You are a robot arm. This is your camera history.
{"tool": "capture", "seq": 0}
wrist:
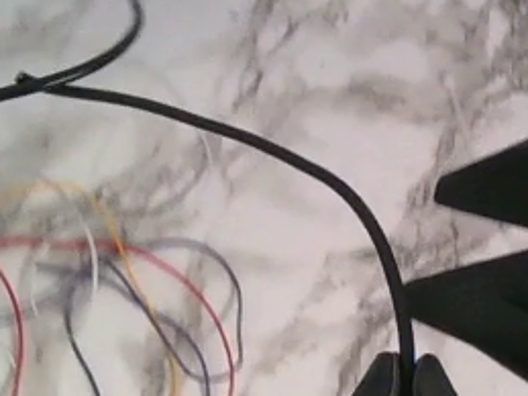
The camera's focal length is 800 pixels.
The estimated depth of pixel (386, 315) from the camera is forty-seven centimetres.
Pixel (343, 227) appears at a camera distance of forty-seven centimetres.
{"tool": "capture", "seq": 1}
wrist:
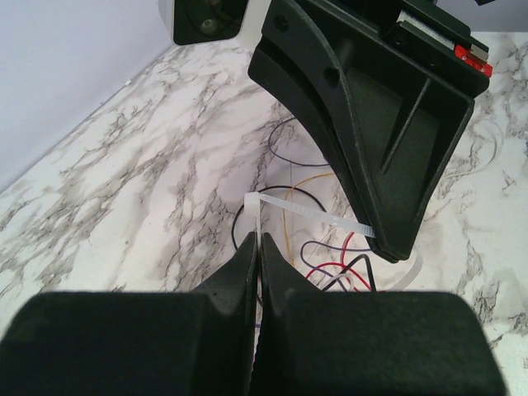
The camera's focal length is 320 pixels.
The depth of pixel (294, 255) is thirty-three centimetres.
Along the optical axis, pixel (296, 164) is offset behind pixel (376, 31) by twenty-six centimetres.
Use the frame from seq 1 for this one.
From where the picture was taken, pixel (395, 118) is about fifteen centimetres away.
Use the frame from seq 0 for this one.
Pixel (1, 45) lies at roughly forty-four centimetres from the camera.
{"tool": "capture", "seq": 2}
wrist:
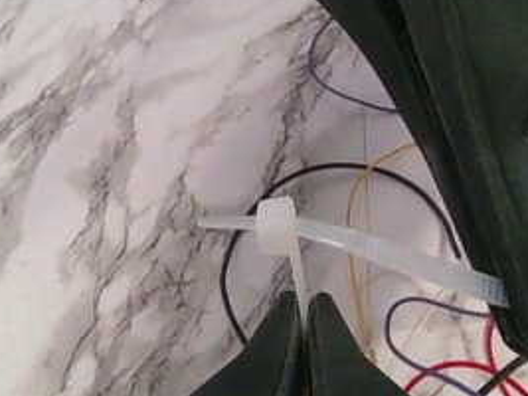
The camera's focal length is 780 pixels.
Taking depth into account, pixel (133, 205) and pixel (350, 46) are fifteen centimetres apart.
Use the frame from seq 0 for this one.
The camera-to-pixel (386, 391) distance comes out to twelve centimetres.
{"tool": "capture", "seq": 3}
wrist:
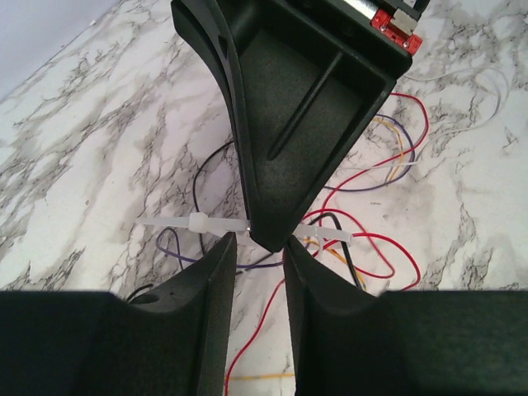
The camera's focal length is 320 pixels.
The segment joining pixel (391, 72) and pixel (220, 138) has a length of twenty-six centimetres.
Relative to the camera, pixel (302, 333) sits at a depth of eight centimetres.
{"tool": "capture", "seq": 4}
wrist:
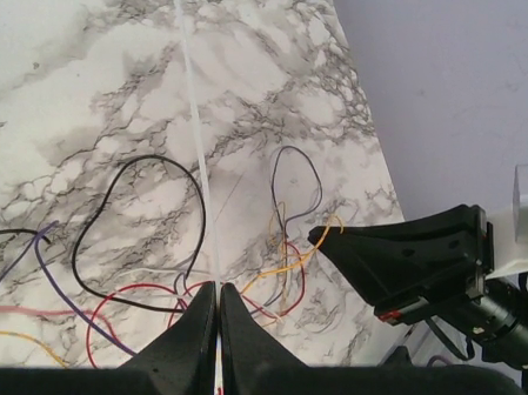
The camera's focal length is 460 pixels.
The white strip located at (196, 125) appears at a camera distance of forty-five centimetres.
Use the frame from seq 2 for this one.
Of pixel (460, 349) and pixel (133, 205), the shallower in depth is pixel (460, 349).
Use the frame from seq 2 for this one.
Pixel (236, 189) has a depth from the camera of thirty-nine centimetres.
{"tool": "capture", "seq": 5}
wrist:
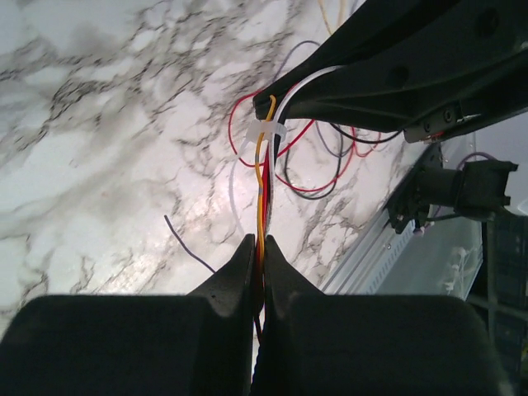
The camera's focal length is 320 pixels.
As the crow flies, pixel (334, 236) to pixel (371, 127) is twenty-six centimetres.
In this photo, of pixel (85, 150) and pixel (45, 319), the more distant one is pixel (85, 150).
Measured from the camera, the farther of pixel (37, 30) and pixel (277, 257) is pixel (37, 30).
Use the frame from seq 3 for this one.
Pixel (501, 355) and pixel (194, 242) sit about twenty-eight centimetres from each other.
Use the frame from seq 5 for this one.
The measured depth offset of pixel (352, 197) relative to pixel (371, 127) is twenty-six centimetres.
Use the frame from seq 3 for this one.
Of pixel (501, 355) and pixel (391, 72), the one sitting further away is pixel (391, 72).
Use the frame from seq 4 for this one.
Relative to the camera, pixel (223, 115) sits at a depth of forty-eight centimetres.
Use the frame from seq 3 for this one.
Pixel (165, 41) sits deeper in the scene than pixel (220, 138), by thirteen centimetres.
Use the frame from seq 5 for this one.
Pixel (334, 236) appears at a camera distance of forty-two centimetres.
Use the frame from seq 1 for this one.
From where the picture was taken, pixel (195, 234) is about thirty-seven centimetres away.
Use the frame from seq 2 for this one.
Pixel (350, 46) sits forty-three centimetres from the camera.
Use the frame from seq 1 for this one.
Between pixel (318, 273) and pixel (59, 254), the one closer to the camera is pixel (318, 273).
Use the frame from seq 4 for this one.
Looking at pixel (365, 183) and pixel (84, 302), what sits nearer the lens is pixel (84, 302).
